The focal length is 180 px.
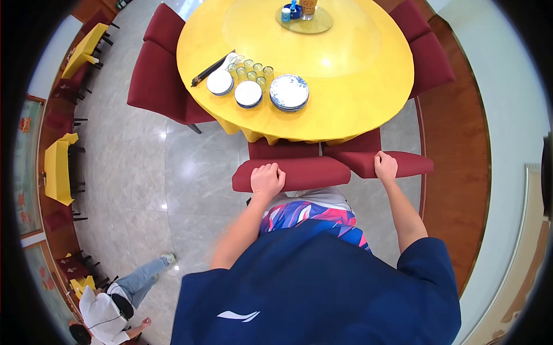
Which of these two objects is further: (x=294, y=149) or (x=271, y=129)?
(x=294, y=149)

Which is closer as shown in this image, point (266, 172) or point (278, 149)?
point (266, 172)

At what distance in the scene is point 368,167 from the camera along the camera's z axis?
0.591 meters

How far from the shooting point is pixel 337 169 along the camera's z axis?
62.9cm

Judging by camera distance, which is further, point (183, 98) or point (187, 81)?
point (183, 98)

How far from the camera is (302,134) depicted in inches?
30.11

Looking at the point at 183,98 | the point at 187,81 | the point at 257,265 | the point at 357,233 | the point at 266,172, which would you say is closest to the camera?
the point at 257,265

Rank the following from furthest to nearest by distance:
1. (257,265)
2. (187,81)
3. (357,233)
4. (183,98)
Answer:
1. (183,98)
2. (187,81)
3. (357,233)
4. (257,265)

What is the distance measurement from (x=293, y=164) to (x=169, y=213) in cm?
147.2

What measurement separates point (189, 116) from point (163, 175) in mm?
789

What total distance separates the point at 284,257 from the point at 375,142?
103.3cm

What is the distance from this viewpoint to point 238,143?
1487 mm

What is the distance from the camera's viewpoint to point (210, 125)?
1.445m

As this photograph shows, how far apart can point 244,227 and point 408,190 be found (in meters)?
1.751

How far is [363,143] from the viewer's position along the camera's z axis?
3.405 ft

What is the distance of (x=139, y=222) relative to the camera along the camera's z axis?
142.5 cm

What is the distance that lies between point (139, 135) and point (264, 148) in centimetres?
153.9

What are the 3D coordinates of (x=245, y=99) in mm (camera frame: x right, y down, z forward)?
(-168, -317, 667)

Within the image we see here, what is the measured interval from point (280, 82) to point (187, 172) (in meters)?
1.263

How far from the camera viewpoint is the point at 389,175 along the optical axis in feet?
1.753

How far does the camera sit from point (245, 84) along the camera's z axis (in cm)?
64.7

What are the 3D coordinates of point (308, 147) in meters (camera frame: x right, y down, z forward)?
(0.133, -0.175, 1.045)

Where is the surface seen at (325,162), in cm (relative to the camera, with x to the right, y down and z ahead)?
(14.7, -5.2, 65.0)
